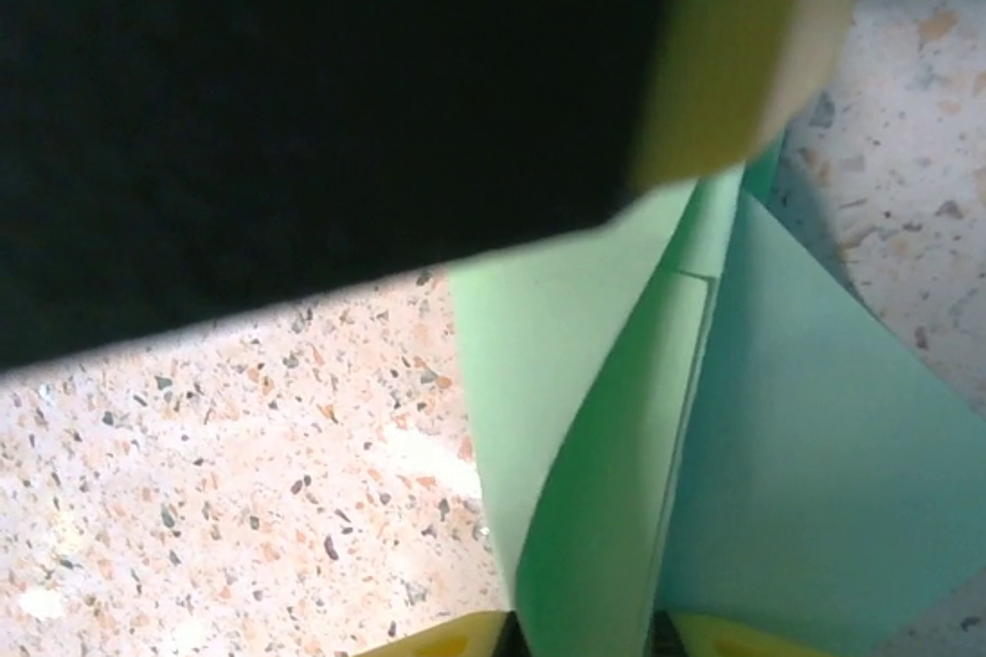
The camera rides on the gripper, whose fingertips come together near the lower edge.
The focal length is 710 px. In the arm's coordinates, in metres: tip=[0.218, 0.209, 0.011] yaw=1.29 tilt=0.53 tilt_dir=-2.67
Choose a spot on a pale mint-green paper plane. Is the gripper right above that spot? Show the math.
Pale mint-green paper plane: at (830, 494)
Where the gripper would land: (588, 647)
Offset right in the image ~ 0.029 m
Offset up in the image ~ 0.022 m
Image right, in the arm's axes = (cos(yaw), sin(yaw)) = (cos(1.29), sin(1.29)) = (0.277, 0.961)
Image up, in the arm's axes = (-sin(yaw), cos(yaw)) = (-0.961, 0.277)
Move = offset right * image right + offset up * image up = 0.029 * (0.277, 0.961) + 0.022 * (-0.961, 0.277) = (-0.013, 0.034) m
New position = tip + move = (0.218, 0.209) + (-0.013, 0.034) = (0.205, 0.243) m
Length of the move = sqrt((-0.013)**2 + 0.034**2) = 0.036 m
Lined up (within 0.02 m)? 0.036 >= 0.02, so no
